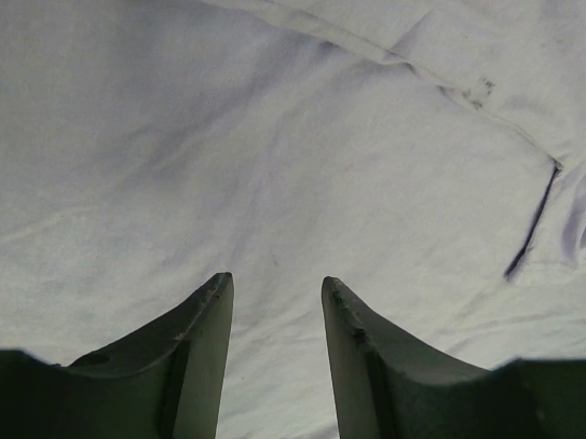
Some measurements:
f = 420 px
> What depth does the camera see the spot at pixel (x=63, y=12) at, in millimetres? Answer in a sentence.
Looking through the camera, the spot at pixel (x=63, y=12) is about 136 mm away.
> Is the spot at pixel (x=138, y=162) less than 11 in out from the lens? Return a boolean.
True
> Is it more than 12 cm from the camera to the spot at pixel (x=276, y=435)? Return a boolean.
True
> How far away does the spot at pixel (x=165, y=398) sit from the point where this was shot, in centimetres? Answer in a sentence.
The camera sees the spot at pixel (x=165, y=398) at a depth of 6.7 cm.
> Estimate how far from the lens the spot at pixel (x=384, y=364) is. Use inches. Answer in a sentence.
The camera is separated from the spot at pixel (x=384, y=364) by 2.7 in.
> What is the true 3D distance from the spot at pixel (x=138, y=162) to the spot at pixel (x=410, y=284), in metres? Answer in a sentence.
Measured point to point, the spot at pixel (x=138, y=162) and the spot at pixel (x=410, y=284) are 0.186 m apart.
